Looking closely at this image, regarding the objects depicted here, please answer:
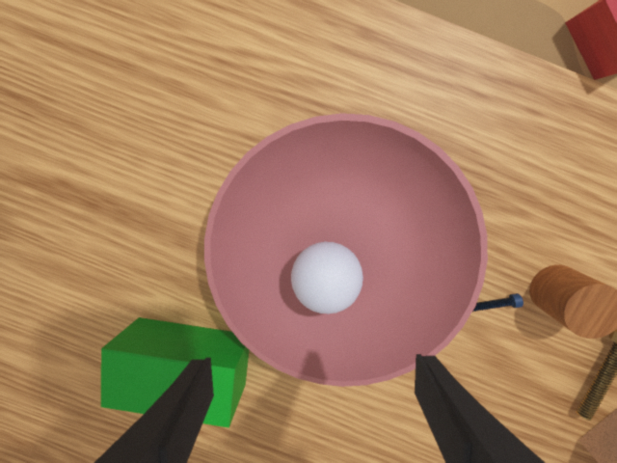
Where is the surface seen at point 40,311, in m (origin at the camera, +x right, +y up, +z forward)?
(-0.168, -0.050, 0.225)

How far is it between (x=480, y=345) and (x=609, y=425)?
88 millimetres

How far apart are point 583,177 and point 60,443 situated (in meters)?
0.361

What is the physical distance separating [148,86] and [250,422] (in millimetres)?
210

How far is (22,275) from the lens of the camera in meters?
0.221

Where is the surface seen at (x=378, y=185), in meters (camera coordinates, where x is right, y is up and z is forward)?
(0.037, 0.024, 0.191)

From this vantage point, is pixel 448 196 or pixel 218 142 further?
pixel 218 142

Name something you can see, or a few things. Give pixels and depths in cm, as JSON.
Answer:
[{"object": "block", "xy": [163, 359], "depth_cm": 18.3}, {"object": "bolt", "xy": [500, 303], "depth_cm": 19.9}, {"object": "ball", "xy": [327, 277], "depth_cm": 16.7}, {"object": "bowl", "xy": [365, 211], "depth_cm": 19.6}, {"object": "cylinder", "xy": [576, 301], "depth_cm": 17.1}]

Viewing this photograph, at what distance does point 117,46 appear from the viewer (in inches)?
7.50

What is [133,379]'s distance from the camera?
186 mm

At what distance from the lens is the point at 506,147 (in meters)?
0.188

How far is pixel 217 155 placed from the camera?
0.199m

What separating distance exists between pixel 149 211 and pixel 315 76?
0.391 ft

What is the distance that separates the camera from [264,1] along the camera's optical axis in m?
0.182

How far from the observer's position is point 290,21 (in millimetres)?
183

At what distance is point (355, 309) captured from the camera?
0.678 ft

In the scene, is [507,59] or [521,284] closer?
[507,59]
